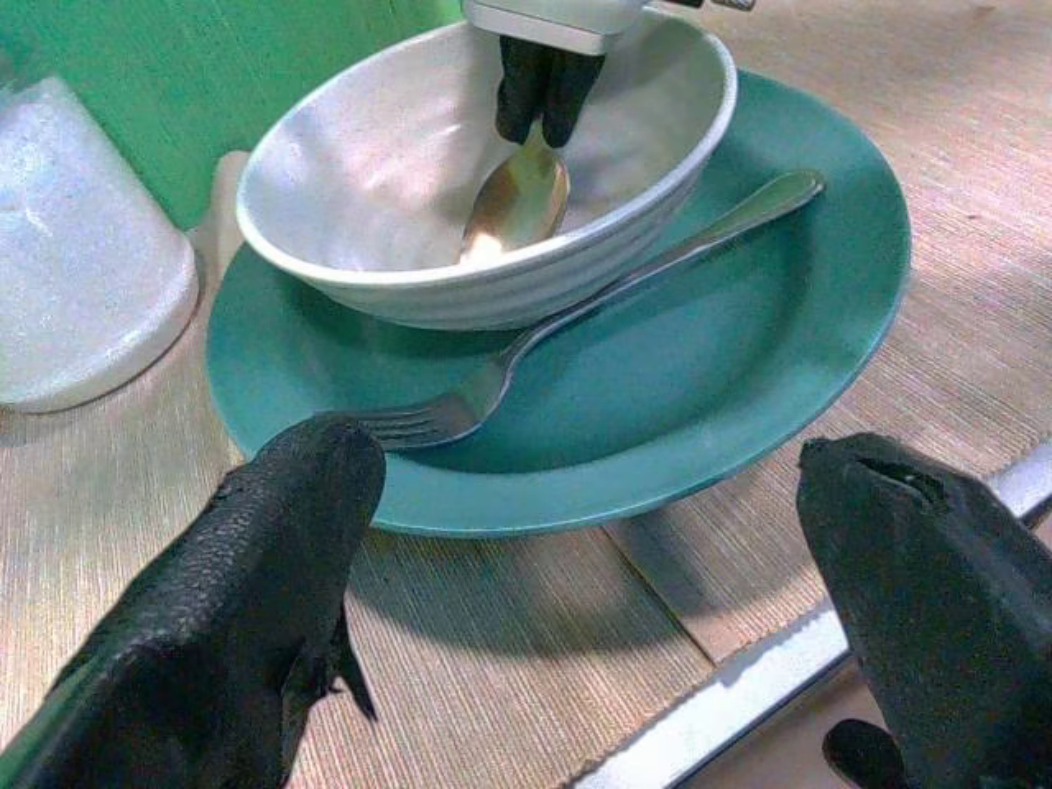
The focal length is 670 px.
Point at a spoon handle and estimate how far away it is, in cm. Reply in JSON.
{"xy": [791, 189], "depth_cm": 20.7}
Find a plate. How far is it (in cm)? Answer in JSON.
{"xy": [666, 393], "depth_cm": 18.6}
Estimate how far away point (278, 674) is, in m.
0.067
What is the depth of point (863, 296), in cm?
17.1
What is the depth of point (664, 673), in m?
0.146
